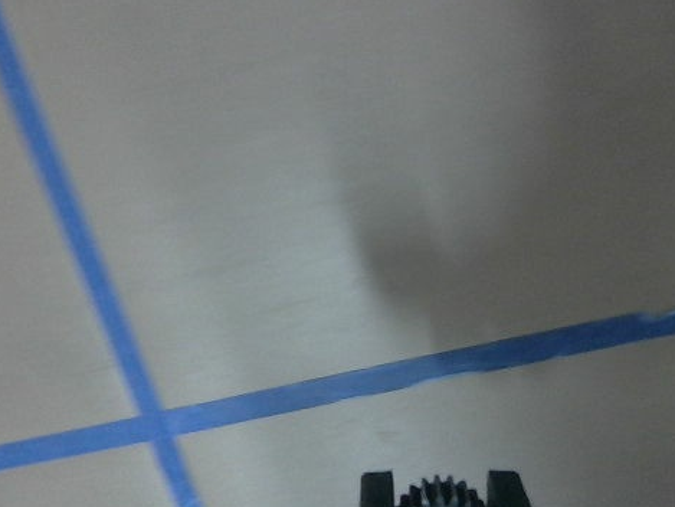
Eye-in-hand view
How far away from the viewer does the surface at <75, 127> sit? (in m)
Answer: 0.229 meters
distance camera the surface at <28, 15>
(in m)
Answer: 0.225 meters
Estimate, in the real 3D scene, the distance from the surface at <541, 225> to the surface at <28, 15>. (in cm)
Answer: 17.9 centimeters
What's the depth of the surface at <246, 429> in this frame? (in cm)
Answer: 24.0 centimeters
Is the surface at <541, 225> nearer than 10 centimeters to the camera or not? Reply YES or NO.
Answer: NO
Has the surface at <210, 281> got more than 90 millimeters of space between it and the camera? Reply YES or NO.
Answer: YES
